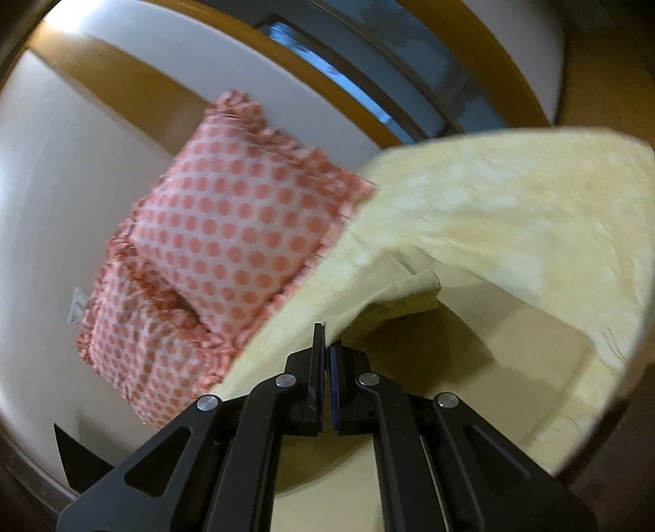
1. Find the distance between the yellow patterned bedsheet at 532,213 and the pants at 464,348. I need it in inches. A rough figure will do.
4in.
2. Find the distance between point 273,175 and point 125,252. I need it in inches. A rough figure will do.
18in.
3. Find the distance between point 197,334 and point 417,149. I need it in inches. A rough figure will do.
24in.
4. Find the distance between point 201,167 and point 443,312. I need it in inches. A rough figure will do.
18in.
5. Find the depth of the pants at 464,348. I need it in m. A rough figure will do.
0.12m.
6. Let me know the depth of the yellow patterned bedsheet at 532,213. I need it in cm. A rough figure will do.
12cm.
